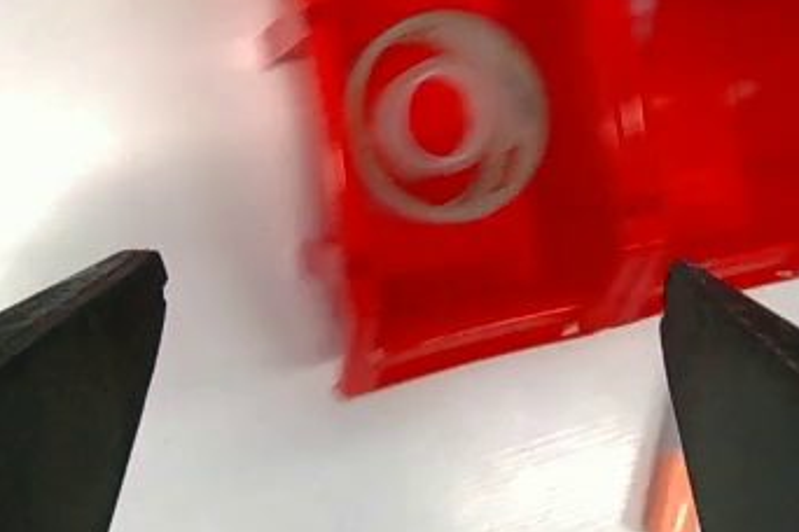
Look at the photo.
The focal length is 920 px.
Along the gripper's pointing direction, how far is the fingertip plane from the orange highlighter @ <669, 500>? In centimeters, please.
~7.5 centimeters
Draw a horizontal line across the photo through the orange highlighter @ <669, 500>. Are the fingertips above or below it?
Above
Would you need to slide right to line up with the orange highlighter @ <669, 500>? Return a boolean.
True
